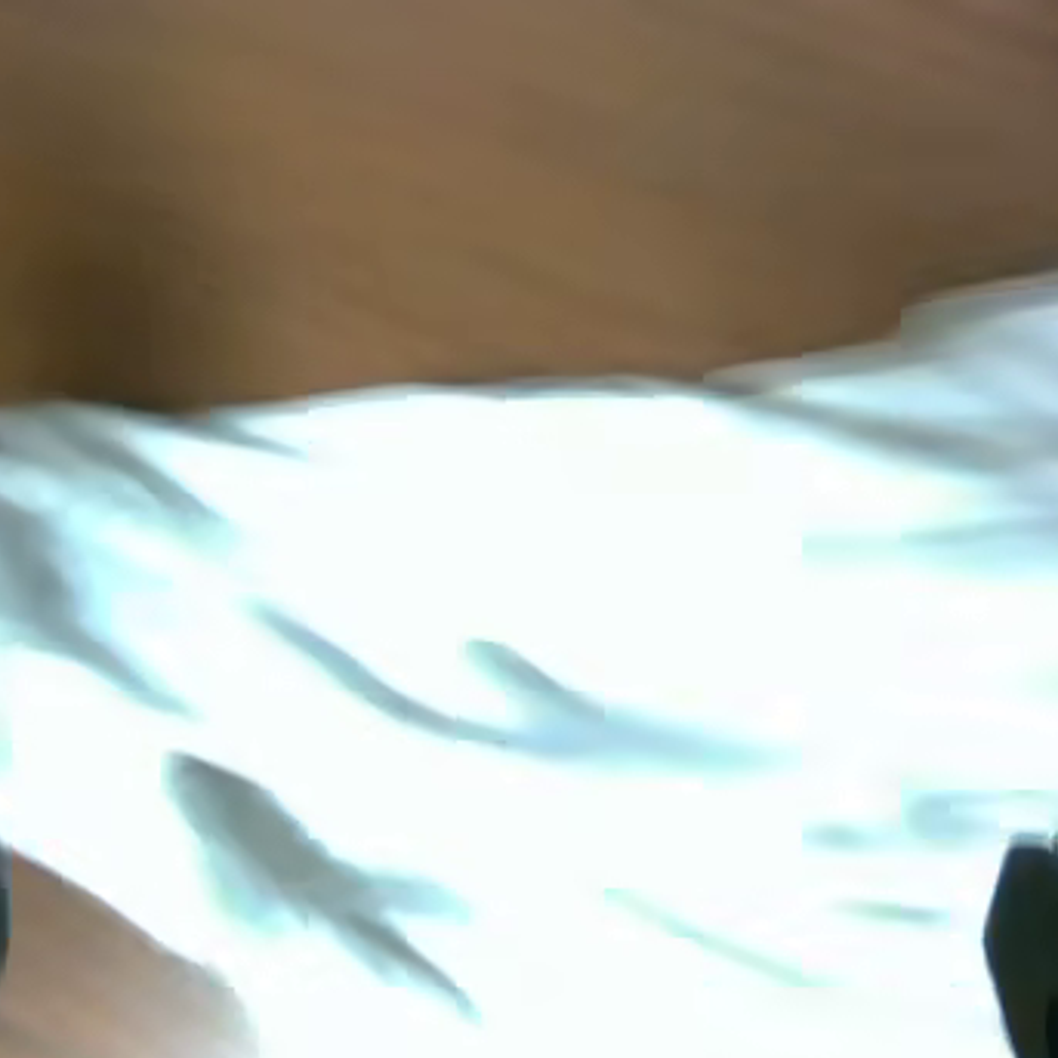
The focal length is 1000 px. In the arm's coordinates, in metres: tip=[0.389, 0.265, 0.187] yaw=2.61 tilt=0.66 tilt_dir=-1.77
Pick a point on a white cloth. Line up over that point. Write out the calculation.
White cloth: pixel (652, 658)
Going straight down, the gripper lands at: (665, 808)
Gap right in the image ≈ -0.003 m
Gap up in the image ≈ 0.041 m
Image right, in the arm's axes = (cos(yaw), sin(yaw)) = (cos(2.61), sin(2.61)) = (-0.862, 0.507)
Image up, in the arm's axes = (-sin(yaw), cos(yaw)) = (-0.507, -0.862)
Move = gap right × image right + gap up × image up = -0.003 × (-0.862, 0.507) + 0.041 × (-0.507, -0.862) = (-0.018, -0.037) m
Target = tip + move = (0.389, 0.265) + (-0.018, -0.037) = (0.371, 0.228) m
Length of the move = √((-0.018)² + (-0.037)²) = 0.041 m
Already lined up (within 0.02 m)? 0.041 ≥ 0.02, so no
